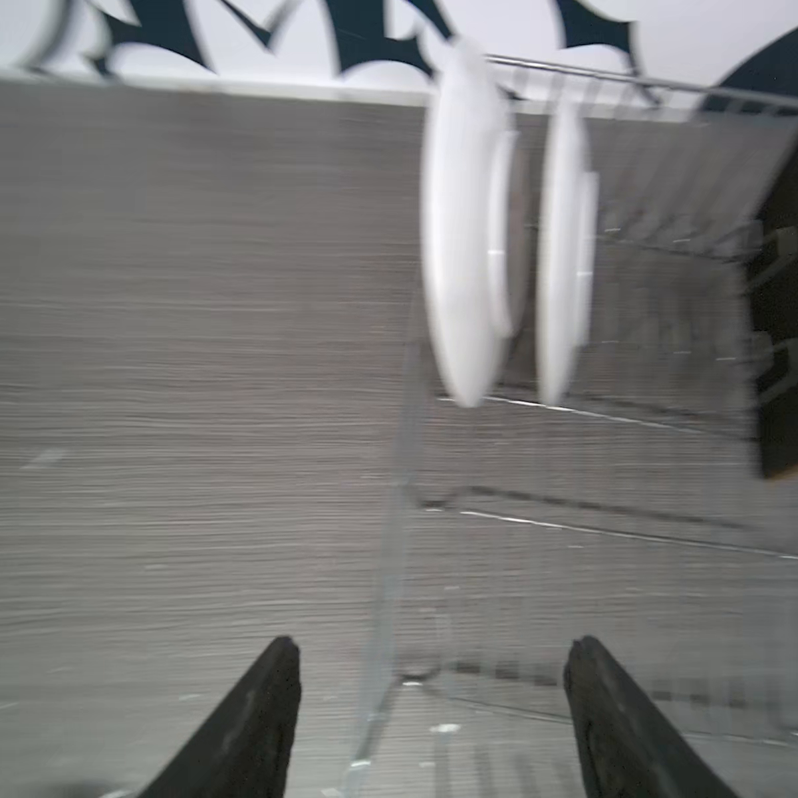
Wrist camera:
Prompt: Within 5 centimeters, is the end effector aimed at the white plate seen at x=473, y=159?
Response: nope

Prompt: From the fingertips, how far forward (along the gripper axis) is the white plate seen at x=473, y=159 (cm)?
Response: 17.4 centimeters

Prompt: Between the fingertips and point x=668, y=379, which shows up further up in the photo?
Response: point x=668, y=379

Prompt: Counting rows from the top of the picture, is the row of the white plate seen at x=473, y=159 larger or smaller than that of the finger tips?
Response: smaller

